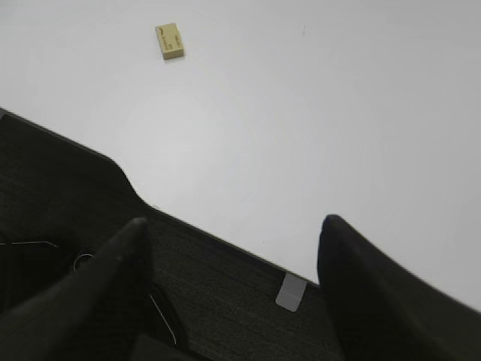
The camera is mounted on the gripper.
- the small yellow eraser grip opening: 2.2 cm
- the small yellow eraser max extent: 3.5 cm
- the small yellow eraser range from camera: 35.8 cm
